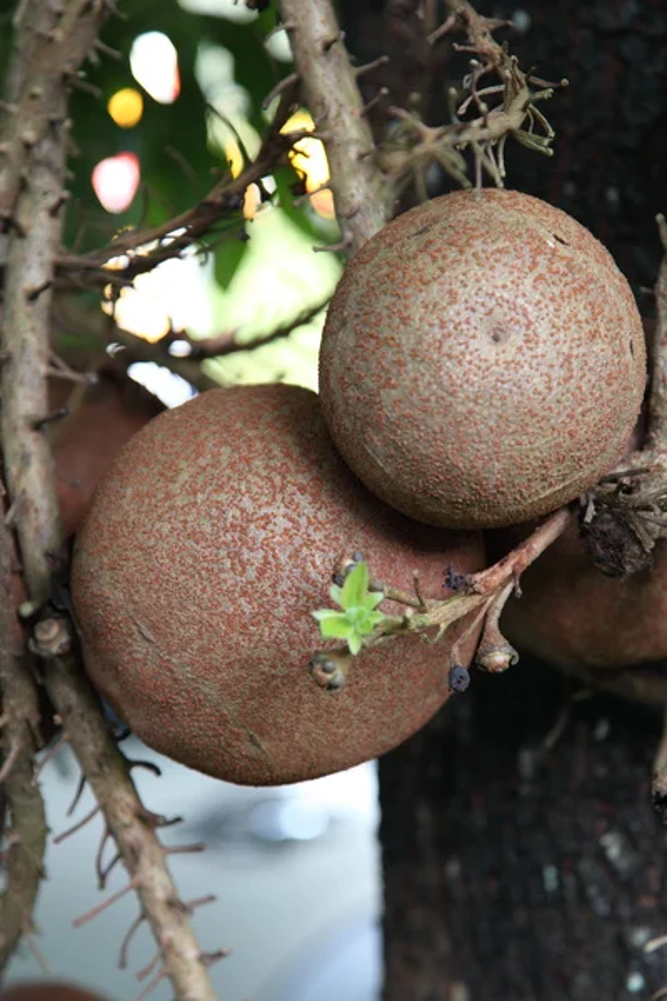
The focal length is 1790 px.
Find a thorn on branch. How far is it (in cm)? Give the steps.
Location: (104, 905)
Endpoints: (72, 926), (135, 883)
Span in the image = √((135 - 72)² + (926 - 883)²) = 76 px
Actual span ≈ 3.8 cm
Depth = focal length × actual span / span in the image = 1790 × 3.8 / 76 = 89.5 cm
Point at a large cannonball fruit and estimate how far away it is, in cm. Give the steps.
Location: (249, 593)
Endpoints: (162, 416), (336, 769)
Span in the image = √((336 - 162)² + (769 - 416)²) = 394 px
Actual span ≈ 18.6 cm
Depth = focal length × actual span / span in the image = 1790 × 18.6 / 394 = 84.5 cm
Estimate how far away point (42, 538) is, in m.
0.917
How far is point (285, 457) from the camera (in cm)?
84.7
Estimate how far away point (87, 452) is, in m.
1.038
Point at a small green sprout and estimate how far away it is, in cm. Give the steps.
Location: (352, 609)
Endpoints: (342, 638), (366, 564)
Span in the image = √((366 - 342)² + (638 - 564)²) = 78 px
Actual span ≈ 3.1 cm
Depth = focal length × actual span / span in the image = 1790 × 3.1 / 78 = 71.1 cm
